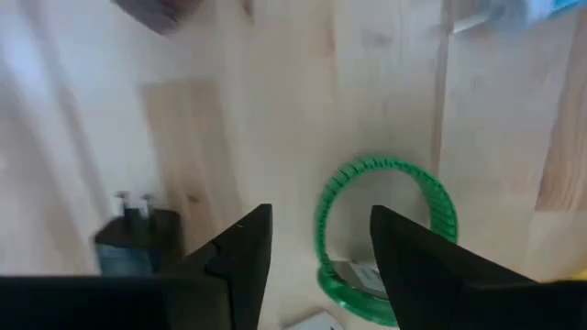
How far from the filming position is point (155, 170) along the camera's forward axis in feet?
0.487

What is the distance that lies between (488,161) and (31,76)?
211 millimetres

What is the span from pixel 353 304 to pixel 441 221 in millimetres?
55

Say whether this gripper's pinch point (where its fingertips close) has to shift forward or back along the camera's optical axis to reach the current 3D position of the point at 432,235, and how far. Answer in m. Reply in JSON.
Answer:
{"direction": "back", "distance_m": 0.030}

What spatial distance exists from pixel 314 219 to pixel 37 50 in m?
0.150

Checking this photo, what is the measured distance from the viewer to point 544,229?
136 mm

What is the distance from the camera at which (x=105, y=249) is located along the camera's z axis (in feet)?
0.421

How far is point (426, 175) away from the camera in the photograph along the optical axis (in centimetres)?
13.0

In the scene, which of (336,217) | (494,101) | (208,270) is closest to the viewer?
(208,270)

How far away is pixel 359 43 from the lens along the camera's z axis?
11.7cm

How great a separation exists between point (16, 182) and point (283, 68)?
161mm

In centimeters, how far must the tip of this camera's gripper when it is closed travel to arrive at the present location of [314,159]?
3.5

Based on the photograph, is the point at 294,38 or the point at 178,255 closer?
the point at 294,38

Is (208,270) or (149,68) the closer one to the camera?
(208,270)

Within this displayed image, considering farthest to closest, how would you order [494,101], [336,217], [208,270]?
[336,217], [494,101], [208,270]

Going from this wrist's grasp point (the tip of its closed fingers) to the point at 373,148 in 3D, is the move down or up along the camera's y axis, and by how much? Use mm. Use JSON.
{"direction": "up", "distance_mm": 27}

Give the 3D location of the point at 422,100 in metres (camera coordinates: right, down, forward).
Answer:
(0.053, -0.027, 0.122)

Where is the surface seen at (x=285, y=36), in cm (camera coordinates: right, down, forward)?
(-0.3, -5.3, 11.9)

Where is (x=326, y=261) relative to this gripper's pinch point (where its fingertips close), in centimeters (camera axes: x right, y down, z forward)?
(0.5, 2.6, 3.1)

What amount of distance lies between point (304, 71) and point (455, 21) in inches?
2.36

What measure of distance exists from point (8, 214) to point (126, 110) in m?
0.106

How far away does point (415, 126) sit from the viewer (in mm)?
126

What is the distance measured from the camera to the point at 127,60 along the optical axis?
0.130 metres

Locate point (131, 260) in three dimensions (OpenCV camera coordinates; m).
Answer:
(-0.071, 0.041, 0.129)

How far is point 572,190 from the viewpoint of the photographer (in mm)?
128

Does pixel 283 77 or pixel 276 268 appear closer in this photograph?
pixel 283 77

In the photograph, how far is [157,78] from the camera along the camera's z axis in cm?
13.2
